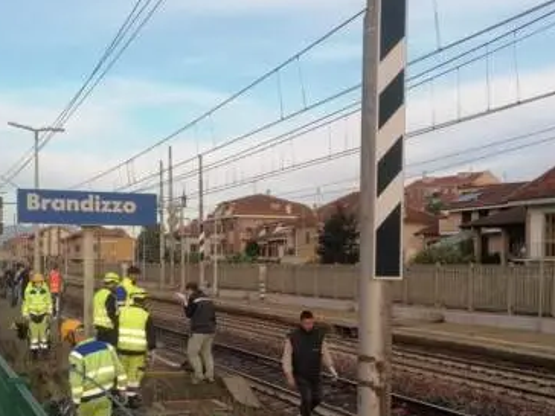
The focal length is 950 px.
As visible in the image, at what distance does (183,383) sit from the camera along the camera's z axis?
14.9 meters

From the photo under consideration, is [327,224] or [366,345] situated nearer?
[366,345]

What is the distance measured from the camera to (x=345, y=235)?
6464 centimetres

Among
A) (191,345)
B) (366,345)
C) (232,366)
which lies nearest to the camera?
(366,345)

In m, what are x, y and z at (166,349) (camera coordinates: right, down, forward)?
(-2.67, 3.43, 22.72)

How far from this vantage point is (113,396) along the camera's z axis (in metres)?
8.58

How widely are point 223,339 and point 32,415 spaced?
22167mm

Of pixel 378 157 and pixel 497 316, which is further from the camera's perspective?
pixel 497 316

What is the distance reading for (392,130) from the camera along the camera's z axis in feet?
25.2

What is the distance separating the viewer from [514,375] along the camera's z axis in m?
18.3

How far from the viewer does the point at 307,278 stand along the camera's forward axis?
46609mm

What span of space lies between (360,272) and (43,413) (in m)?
4.22

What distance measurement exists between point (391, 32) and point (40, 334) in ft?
38.5

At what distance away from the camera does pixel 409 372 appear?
60.3 ft

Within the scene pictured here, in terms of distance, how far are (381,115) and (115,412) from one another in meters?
5.42

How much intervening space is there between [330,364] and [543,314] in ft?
61.0

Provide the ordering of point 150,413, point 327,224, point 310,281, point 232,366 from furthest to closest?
1. point 327,224
2. point 310,281
3. point 232,366
4. point 150,413

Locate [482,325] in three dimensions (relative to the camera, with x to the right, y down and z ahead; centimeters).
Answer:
(690, 395, 3155)

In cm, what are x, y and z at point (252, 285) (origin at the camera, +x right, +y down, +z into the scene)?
(-143, 445, 5387)

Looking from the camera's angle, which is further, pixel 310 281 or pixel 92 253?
pixel 310 281

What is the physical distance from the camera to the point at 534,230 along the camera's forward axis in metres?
43.8

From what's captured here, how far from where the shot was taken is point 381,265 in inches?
298

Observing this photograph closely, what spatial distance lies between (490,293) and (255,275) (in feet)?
74.3
